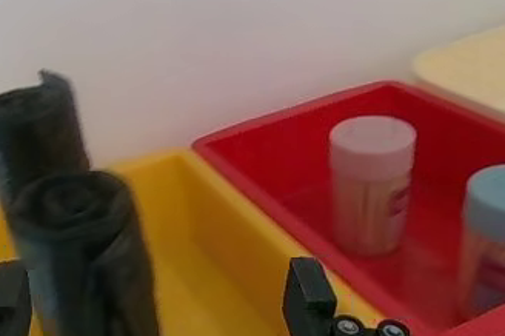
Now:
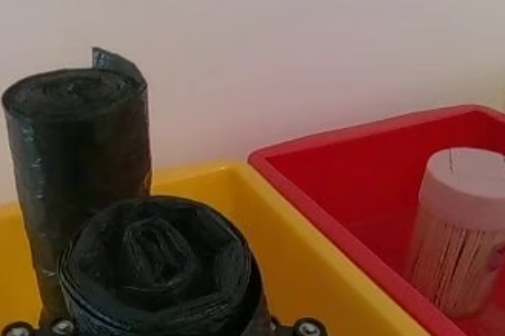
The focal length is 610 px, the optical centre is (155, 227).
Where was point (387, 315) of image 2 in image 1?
[286, 249]
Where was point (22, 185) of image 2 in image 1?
out of view
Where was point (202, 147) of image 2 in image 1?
[160, 142]
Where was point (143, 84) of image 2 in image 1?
[72, 93]
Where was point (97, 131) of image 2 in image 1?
[38, 130]
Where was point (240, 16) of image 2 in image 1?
[177, 29]
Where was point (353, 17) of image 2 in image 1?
[275, 19]
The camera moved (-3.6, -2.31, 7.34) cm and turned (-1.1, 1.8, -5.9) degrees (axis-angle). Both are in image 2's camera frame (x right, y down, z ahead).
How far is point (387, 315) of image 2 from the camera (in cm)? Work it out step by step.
Same point in image 1: (286, 249)
Lens distortion: small
With the camera's turn undone = (286, 249) rotated by (1.1, -1.8, 5.9) degrees = (264, 249)
Parallax in x = 264 - 387 = -123 px
Pixels from centre = 264 - 155 = 109 px
Depth = (focal length * move right - pixels from centre * move ahead) / parallax = (610 * (-3.6) - 109 * 7.34) / (-123) = (-2196 - 800.06) / (-123) = -2996.06 / (-123) = 24.4 cm
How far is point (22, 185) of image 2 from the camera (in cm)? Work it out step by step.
Same point in image 1: out of view, so can't triangulate
Depth ~ 20.7 cm
